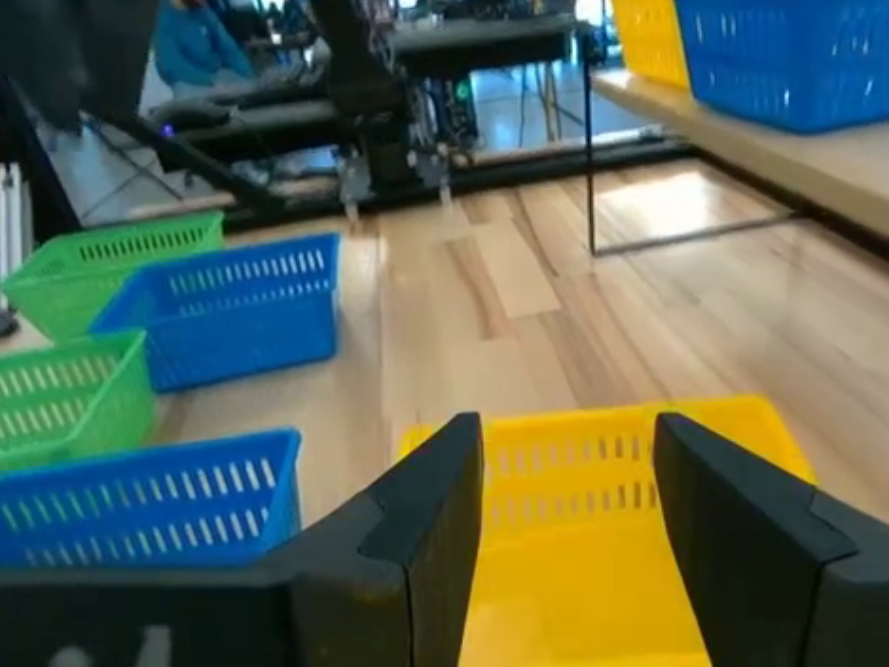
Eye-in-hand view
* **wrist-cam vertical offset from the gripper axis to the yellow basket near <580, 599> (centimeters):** 13.1 down
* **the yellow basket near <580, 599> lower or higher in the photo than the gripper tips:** lower
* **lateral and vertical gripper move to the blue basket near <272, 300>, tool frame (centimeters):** 17.1 left; 6.5 down
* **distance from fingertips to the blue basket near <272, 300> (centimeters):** 33.3
